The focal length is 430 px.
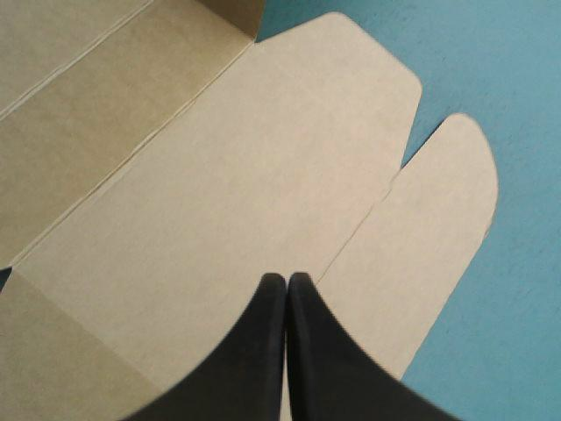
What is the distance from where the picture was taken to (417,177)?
0.419 meters

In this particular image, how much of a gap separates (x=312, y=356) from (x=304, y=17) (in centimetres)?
42.5

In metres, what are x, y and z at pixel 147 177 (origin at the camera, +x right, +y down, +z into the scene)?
(-0.111, -0.010, 0.365)

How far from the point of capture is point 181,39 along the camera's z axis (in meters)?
0.411

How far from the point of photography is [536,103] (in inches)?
18.80

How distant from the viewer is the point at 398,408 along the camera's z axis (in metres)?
0.062

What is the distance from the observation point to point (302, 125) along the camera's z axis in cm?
41.1

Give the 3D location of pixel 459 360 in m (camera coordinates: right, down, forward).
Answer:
(0.154, 0.145, 0.373)

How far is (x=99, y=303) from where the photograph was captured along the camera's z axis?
329mm

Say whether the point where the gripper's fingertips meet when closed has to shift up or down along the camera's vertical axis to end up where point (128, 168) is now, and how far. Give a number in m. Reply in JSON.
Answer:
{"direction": "up", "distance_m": 0.050}

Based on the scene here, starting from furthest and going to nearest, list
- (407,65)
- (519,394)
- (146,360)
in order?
(407,65)
(519,394)
(146,360)

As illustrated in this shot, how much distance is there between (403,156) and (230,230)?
0.605 feet

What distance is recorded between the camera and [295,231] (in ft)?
1.240

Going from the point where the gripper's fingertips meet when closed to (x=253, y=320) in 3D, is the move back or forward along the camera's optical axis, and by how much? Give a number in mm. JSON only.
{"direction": "back", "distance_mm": 31}

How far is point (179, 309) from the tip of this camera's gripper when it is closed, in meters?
0.239

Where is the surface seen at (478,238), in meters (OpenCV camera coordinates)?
(0.188, 0.045, 0.413)

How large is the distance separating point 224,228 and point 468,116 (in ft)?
0.919

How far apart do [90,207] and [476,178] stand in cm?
35.7

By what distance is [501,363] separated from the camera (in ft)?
1.247

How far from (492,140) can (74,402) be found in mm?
439

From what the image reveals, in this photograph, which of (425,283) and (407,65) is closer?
(425,283)

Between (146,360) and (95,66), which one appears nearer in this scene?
(146,360)

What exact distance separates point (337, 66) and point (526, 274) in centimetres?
27.0

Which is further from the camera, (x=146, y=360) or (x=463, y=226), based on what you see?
(x=463, y=226)

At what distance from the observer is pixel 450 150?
0.435 metres

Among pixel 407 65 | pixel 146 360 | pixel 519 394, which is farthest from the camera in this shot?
pixel 407 65

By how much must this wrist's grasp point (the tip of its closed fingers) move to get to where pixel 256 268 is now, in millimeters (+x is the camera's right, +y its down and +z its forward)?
(-21, 34, 239)
